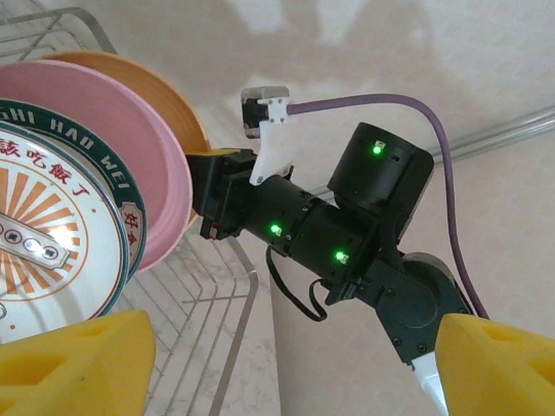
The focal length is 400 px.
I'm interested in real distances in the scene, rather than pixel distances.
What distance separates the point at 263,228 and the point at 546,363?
27.8cm

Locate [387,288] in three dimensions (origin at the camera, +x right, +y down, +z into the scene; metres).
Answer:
(0.081, 0.059, 0.290)

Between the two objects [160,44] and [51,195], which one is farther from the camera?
[160,44]

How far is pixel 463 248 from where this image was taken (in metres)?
0.754

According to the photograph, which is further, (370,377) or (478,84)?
(370,377)

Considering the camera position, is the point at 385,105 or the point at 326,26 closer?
the point at 326,26

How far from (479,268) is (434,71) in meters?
0.371

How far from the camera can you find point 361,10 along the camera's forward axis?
547mm

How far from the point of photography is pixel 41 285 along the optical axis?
0.305 m

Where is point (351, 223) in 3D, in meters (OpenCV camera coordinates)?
(0.058, 0.012, 0.314)

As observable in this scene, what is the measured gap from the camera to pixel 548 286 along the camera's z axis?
67.2cm

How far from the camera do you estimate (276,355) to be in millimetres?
848

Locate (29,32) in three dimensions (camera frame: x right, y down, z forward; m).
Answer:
(-0.299, -0.212, 0.489)

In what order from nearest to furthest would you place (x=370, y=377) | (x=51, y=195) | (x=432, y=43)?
(x=51, y=195) → (x=432, y=43) → (x=370, y=377)

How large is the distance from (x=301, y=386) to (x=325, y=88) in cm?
57.7

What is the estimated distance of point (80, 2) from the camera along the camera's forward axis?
516 millimetres

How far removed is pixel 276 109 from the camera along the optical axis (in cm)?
31.9

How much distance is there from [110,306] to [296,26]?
1.470ft

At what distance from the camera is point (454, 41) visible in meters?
0.603

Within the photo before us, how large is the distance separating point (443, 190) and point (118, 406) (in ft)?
2.786

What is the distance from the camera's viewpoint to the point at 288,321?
87.1 centimetres

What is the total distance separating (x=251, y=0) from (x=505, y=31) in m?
0.386

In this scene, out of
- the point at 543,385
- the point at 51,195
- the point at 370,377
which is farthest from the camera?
the point at 370,377
